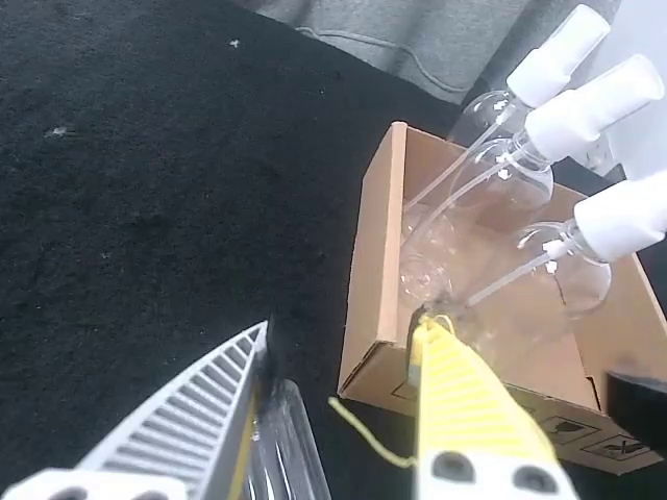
[request] Say the depth of the spot at 471,120. (Unit: mm)
[reply] 243
[request] What depth does the camera see the spot at 598,100 at? (Unit: mm)
[reply] 165
[request] Does the spot at 279,91 appear closer to the camera than the spot at 55,220 in this picture?
[reply] Nope
[request] Tell me the distance from the viewpoint to the spot at 244,278. (Unit: mm)
[reply] 249
[request] please estimate depth for the spot at 440,417
(Unit: mm)
[reply] 93
[request] From the camera's point of view, is the spot at 249,401 more than 46 mm away?
[reply] Yep
